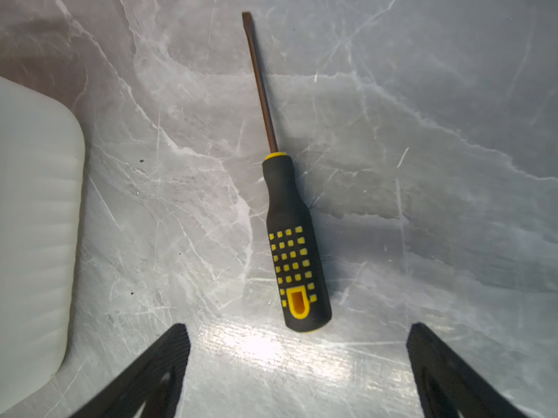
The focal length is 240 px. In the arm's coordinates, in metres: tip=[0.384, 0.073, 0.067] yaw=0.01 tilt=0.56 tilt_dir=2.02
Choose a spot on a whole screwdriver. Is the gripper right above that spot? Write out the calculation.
Whole screwdriver: at (293, 248)
Going straight down, the gripper lands at: (315, 307)
Offset right in the picture: about -0.011 m
Offset up in the picture: about 0.028 m
Picture right, in the arm's axes = (cos(yaw), sin(yaw)) = (cos(0.01), sin(0.01)) = (1.000, 0.010)
Picture up, in the arm's axes = (-sin(yaw), cos(yaw)) = (-0.010, 1.000)
Move = offset right * picture right + offset up * picture up = -0.011 * (1.000, 0.010) + 0.028 * (-0.010, 1.000) = (-0.011, 0.028) m
New position = tip + move = (0.384, 0.073) + (-0.011, 0.028) = (0.373, 0.101) m
Distance to move = sqrt((-0.011)^2 + 0.028^2) = 0.030 m
Lined up (within 0.02 m)? 0.030 >= 0.02, so no
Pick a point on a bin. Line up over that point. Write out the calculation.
Bin: at (24, 216)
Going straight down, the gripper lands at: (315, 307)
Offset right in the picture: about -0.186 m
Offset up in the picture: about 0.045 m
Picture right, in the arm's axes = (cos(yaw), sin(yaw)) = (cos(0.01), sin(0.01)) = (1.000, 0.010)
Picture up, in the arm's axes = (-sin(yaw), cos(yaw)) = (-0.010, 1.000)
Move = offset right * picture right + offset up * picture up = -0.186 * (1.000, 0.010) + 0.045 * (-0.010, 1.000) = (-0.186, 0.043) m
New position = tip + move = (0.384, 0.073) + (-0.186, 0.043) = (0.198, 0.116) m
Distance to move = sqrt((-0.186)^2 + 0.043^2) = 0.191 m
Lined up to begin with (within 0.02 m)? 0.191 >= 0.02, so no
